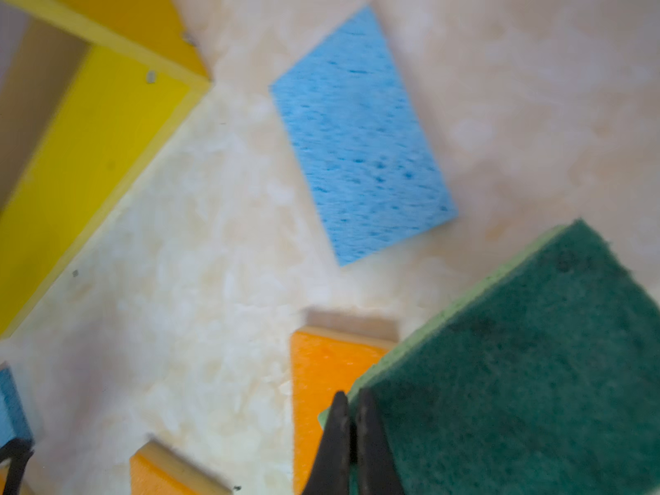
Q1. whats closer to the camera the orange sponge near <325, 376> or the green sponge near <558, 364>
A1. The green sponge

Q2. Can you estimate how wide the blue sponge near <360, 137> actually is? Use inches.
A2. 2.9 inches

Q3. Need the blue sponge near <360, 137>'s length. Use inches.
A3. 4.6 inches

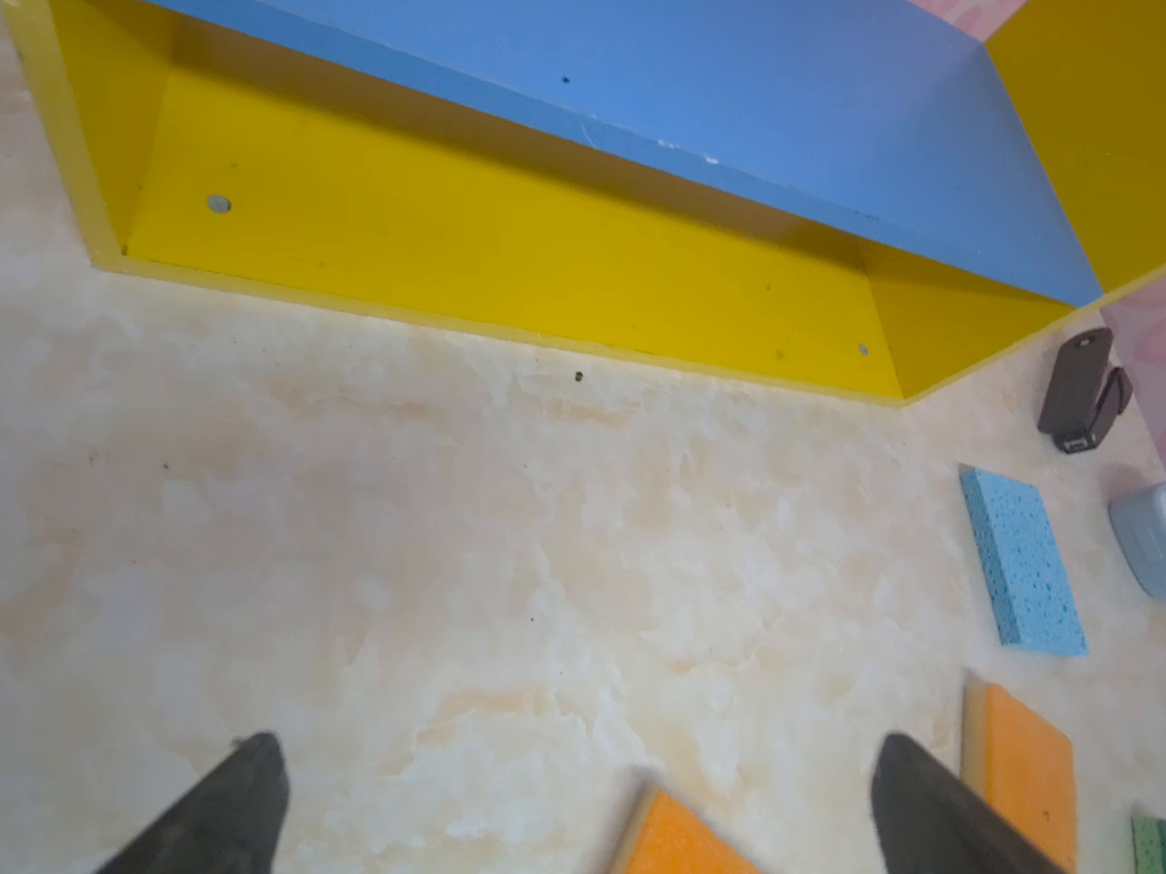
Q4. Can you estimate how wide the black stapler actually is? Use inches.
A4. 3.1 inches

